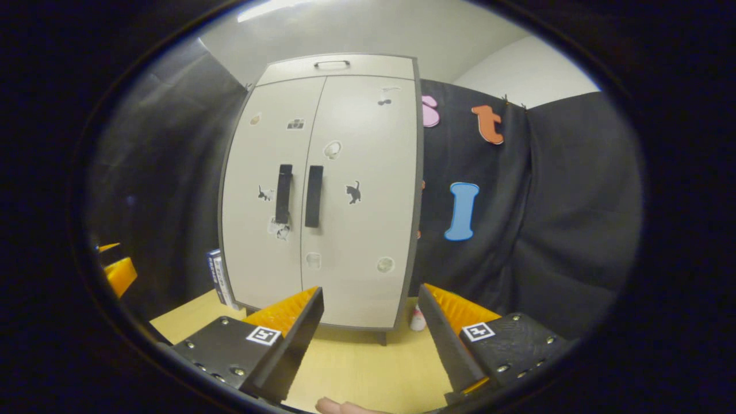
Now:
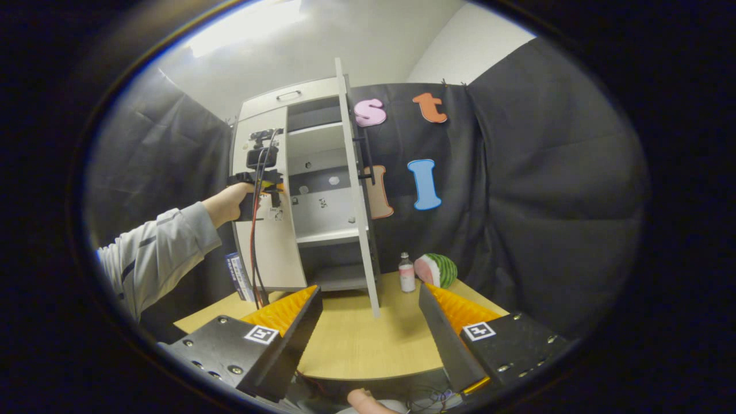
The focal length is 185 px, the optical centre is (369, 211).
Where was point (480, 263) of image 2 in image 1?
[485, 299]
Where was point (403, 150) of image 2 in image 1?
[450, 167]
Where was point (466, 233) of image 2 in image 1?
[484, 270]
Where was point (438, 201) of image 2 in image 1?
[470, 234]
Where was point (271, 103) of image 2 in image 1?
[306, 69]
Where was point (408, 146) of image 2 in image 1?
[456, 164]
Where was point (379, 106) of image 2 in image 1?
[433, 106]
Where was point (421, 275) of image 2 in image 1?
hidden
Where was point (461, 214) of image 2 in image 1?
[487, 251]
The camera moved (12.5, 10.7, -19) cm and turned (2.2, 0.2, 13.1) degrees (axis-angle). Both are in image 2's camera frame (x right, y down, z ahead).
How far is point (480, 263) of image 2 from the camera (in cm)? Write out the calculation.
In image 1: (485, 299)
Lens distortion: too large to triangulate
Depth ~ 109.8 cm
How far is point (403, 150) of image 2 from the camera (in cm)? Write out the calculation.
In image 1: (450, 167)
Lens distortion: too large to triangulate
Depth ~ 101.2 cm
